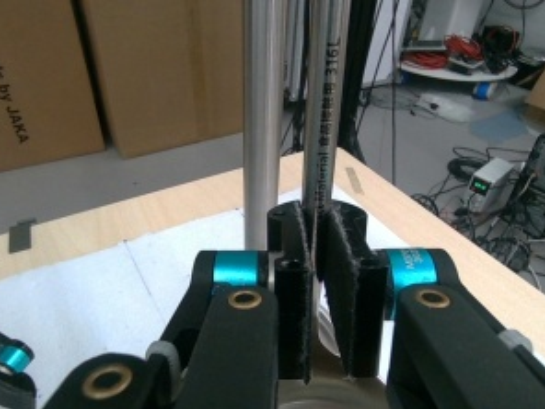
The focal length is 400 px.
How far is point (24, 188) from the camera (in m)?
1.572
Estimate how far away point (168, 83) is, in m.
1.659
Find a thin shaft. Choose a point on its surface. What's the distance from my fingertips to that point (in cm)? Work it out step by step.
Where the fingertips would meet: pixel (303, 244), depth ≈ 11.2 cm
Thin shaft: pixel (266, 28), depth ≈ 16.9 cm
Ahead = object depth - fingertip depth = 16.9 - 11.2 = 5.7 cm
Right of the fingertips ≈ -1.1 cm
Down from the fingertips ≈ -8.8 cm
Straight-line distance = sqrt(ahead^2 + right^2 + down^2) = sqrt(5.7^2 + (-1.1)^2 + (-8.8)^2) = 10.5 cm
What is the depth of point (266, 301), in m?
0.068
